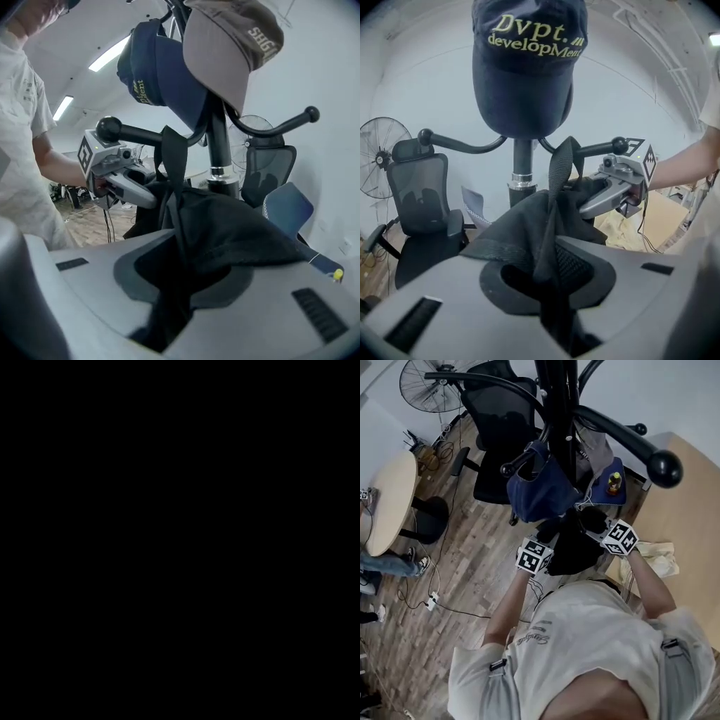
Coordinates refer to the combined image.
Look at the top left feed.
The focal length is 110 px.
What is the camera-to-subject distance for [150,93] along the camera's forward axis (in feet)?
0.425

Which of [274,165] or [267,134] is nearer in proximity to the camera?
[267,134]

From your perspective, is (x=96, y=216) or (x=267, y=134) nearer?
(x=267, y=134)

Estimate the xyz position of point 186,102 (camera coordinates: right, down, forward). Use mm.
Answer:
(7, -90, 108)

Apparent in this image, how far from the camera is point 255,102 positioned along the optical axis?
1.233 metres

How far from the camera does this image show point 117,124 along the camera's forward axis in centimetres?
7.2

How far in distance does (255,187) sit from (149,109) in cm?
285.5

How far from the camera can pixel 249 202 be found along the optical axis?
953mm

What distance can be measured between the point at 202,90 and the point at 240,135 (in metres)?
1.772

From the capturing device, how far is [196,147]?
7.907 feet

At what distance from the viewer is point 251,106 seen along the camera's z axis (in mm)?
1321

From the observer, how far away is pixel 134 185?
171 millimetres

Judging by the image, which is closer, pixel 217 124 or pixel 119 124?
pixel 119 124

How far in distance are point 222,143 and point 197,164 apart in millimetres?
2455

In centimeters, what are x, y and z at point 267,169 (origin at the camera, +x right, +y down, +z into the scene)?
(78.2, -9.6, 77.3)

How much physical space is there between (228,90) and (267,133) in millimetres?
72

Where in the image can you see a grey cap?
(226, 42)

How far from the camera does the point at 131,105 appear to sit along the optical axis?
2.457m
